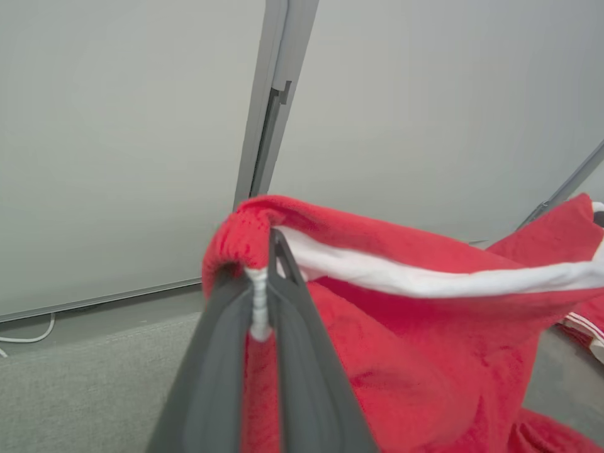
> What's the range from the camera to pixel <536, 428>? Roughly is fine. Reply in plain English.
That's 0.28 m.
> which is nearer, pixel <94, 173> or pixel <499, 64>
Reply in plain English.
Pixel <94, 173>, it seems.
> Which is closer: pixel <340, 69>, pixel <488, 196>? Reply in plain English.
Pixel <340, 69>, I think.
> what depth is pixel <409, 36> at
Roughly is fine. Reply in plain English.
Estimated at 0.48 m.
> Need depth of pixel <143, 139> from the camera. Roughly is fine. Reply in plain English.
0.42 m from the camera.
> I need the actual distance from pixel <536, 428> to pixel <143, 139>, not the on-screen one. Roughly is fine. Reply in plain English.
~0.54 m
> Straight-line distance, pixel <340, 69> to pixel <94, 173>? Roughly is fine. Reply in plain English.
That's roughly 0.40 m.
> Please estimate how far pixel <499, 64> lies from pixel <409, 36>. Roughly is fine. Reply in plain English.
Approximately 0.22 m.
